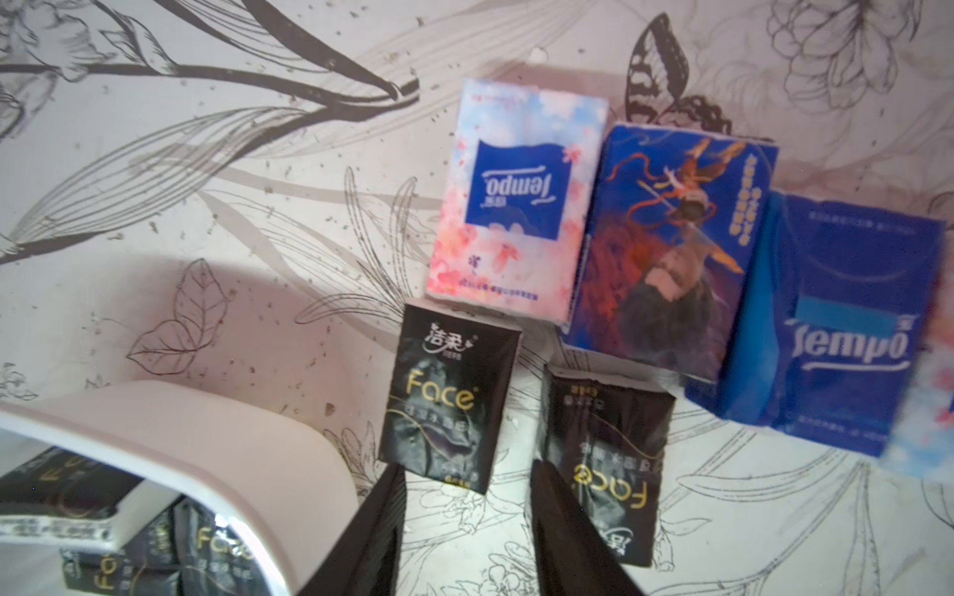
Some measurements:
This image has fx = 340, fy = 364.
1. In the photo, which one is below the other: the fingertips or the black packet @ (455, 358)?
In the photo, the fingertips are below the black packet @ (455, 358).
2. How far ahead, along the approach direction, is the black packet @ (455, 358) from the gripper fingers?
That'd be 4.1 cm.
